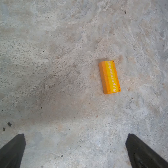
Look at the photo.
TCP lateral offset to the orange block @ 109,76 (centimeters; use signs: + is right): 6.5
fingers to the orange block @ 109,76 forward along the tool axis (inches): 4.7
